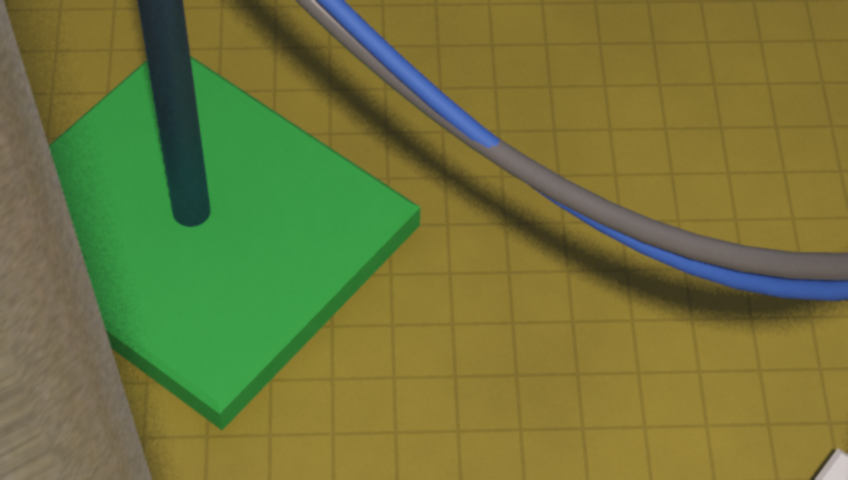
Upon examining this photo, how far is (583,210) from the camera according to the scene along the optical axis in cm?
43.5

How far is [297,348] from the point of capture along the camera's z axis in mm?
580

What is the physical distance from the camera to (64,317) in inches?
8.37

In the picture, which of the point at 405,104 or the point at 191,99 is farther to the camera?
the point at 405,104

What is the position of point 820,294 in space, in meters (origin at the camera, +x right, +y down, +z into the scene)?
(0.087, 0.012, 0.397)

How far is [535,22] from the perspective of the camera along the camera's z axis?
664mm

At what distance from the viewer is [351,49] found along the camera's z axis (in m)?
0.45

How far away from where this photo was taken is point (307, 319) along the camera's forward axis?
0.57 metres

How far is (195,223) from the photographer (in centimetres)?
59.1

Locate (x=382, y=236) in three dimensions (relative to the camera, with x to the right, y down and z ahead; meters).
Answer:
(-0.014, -0.001, 0.592)

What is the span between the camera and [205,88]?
62.5 cm

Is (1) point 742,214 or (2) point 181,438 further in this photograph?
(1) point 742,214

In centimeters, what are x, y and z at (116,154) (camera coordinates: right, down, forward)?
(-10.3, -2.9, 60.8)

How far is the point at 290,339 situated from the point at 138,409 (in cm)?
5.3

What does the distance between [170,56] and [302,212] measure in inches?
3.68

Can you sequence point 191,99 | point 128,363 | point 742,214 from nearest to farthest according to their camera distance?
point 191,99
point 128,363
point 742,214

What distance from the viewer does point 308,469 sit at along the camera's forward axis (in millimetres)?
561

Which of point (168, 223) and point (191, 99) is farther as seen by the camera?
point (168, 223)

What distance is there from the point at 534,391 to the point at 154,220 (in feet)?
0.45

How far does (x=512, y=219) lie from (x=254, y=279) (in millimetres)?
93

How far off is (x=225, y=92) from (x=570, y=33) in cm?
13.0

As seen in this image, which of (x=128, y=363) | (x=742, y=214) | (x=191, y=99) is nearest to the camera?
(x=191, y=99)

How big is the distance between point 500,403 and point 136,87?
16.9 centimetres
